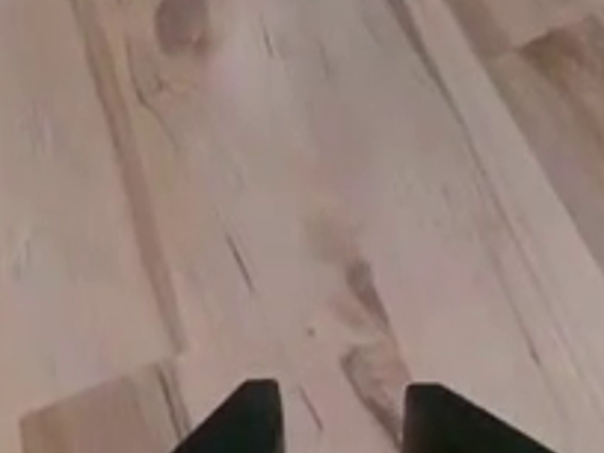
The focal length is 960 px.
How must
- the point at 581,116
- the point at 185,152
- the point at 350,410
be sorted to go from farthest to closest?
1. the point at 185,152
2. the point at 581,116
3. the point at 350,410

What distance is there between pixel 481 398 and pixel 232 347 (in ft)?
0.19

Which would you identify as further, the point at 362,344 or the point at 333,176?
the point at 333,176

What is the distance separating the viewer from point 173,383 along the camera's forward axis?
0.22 metres

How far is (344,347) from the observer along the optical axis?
0.686 ft

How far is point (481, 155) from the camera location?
0.23 metres

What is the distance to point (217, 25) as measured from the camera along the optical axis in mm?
272

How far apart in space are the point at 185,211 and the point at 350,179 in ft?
0.14

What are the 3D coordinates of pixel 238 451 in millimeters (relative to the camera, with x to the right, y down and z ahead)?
(-6, 20, 84)

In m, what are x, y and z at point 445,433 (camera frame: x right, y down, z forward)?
(0.013, 0.019, 0.089)

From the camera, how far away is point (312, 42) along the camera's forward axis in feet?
0.85

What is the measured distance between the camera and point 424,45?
24.7 centimetres

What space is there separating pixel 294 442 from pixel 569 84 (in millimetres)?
105

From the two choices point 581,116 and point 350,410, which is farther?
point 581,116

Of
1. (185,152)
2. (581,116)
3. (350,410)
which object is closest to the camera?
(350,410)

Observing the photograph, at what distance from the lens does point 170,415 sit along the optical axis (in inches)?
8.34

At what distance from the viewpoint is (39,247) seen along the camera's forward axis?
24.8 cm

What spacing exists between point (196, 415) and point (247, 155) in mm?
70

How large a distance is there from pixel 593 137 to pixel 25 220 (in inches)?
5.72

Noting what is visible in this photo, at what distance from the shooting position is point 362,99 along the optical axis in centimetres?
24.4

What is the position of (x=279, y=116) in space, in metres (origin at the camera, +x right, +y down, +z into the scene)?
(-0.006, -0.028, 0.248)

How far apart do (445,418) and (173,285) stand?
14.3 cm

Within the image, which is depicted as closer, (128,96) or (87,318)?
(87,318)
